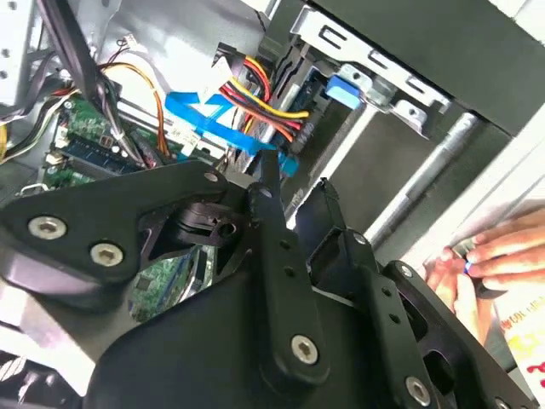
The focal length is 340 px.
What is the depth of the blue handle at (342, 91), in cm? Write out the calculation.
Physical size ≈ 1.8 cm
Edge pixels: (328, 83), (360, 101)
Apparent size = √((360 - 328)² + (101 - 83)²) = 37 px
Distance = focal length × physical size / apparent size = 340 × 1.8 / 37 = 16.5 cm
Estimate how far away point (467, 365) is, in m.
0.085
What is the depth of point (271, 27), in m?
0.138
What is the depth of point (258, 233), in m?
0.092
